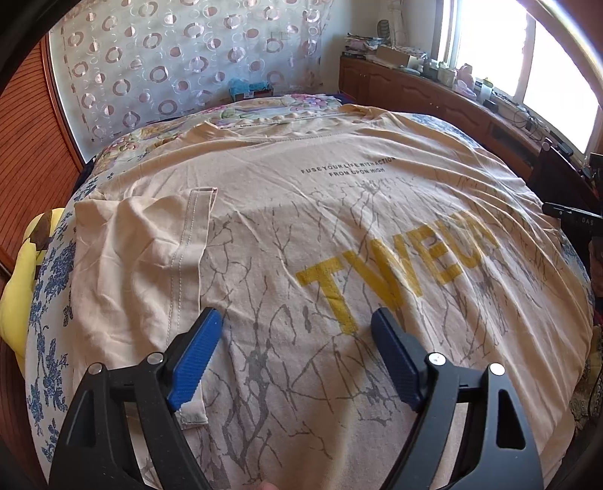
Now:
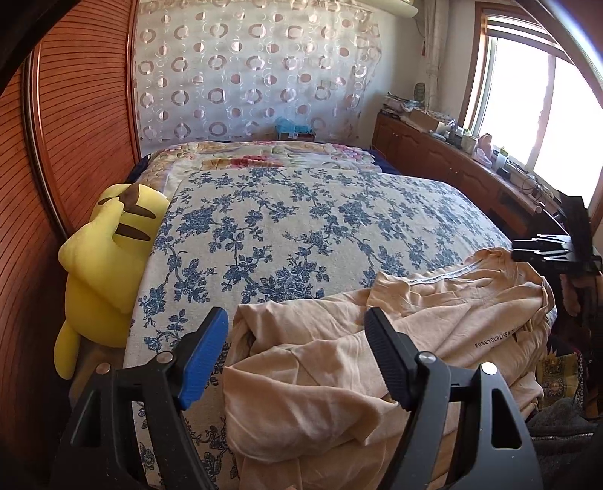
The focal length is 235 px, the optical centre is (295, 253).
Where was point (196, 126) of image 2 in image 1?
[145, 111]
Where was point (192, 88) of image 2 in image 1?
[132, 74]
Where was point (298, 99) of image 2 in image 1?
[248, 56]
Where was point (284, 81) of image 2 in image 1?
[229, 41]
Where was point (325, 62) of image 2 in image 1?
[271, 13]
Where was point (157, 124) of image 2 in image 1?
[104, 121]
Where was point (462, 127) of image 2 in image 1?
[436, 60]
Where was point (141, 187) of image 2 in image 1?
[55, 213]
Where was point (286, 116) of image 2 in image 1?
[239, 77]
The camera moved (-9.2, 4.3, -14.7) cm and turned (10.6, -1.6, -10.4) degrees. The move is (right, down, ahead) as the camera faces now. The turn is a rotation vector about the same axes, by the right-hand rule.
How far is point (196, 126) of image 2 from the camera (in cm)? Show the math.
In image 1: (145, 111)
Lens distortion: too large to triangulate
Estimated depth ≈ 167.9 cm
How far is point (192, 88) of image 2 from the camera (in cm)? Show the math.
In image 1: (132, 74)
Lens distortion: too large to triangulate
Estimated depth ≈ 143.1 cm
